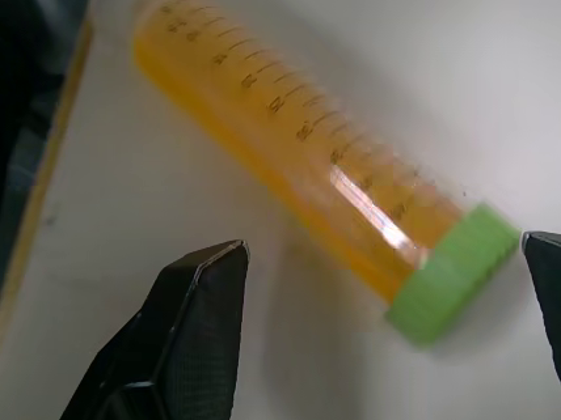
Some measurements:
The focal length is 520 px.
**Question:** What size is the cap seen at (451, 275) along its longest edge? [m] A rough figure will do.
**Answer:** Around 0.03 meters, longest side.

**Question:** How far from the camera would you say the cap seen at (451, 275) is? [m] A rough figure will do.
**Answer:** Close to 0.10 meters.

